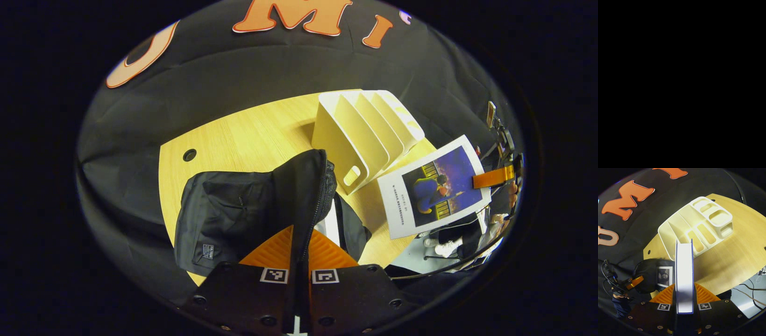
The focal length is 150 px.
range to the white bookshelf at [364, 135]: 33.0 cm
the wooden table at [252, 131]/the schoolbag at [243, 209] closer to camera: The schoolbag
the point at [190, 146] distance to camera: 43.7 cm
the point at [207, 130] behind the point at [353, 205] (depth): 9.4 cm
the point at [335, 252] range from camera: 9.1 cm
the point at [309, 271] vs the point at [321, 101] closest: The point at [309, 271]
range to the point at [397, 256]: 30.5 cm
dist the white bookshelf at [364, 135] to the wooden table at [252, 131]: 36.6 cm
